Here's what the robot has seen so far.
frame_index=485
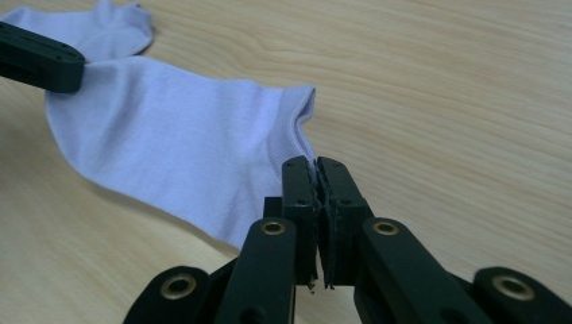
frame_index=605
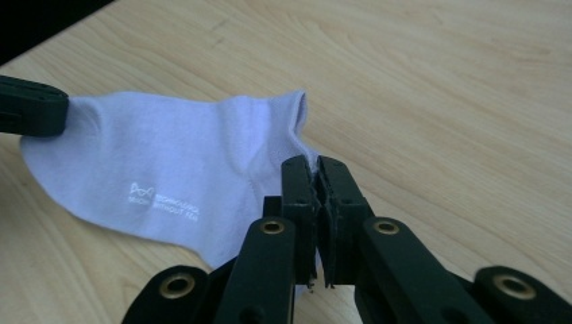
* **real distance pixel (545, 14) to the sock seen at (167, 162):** 29 cm
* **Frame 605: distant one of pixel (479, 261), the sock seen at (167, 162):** the sock seen at (167, 162)
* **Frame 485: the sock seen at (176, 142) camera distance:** 18 cm
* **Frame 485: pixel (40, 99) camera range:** 25 cm
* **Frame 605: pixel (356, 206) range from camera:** 8 cm
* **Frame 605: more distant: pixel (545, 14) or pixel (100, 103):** pixel (545, 14)
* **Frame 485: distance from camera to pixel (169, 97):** 18 cm
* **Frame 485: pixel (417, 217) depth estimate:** 15 cm
